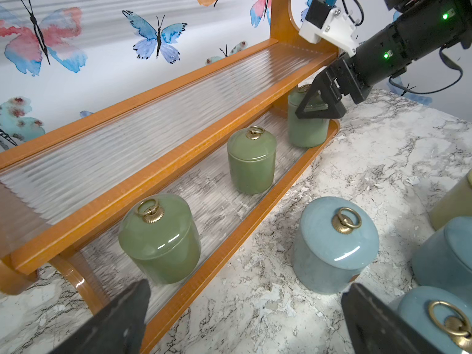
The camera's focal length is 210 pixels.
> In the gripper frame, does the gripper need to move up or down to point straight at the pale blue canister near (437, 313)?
Down.
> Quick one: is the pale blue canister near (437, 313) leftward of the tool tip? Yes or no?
No.
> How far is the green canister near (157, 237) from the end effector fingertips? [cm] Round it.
13 cm.
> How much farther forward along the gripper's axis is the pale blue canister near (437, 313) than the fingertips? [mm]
37 mm.
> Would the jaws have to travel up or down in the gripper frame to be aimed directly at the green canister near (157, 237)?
Down.
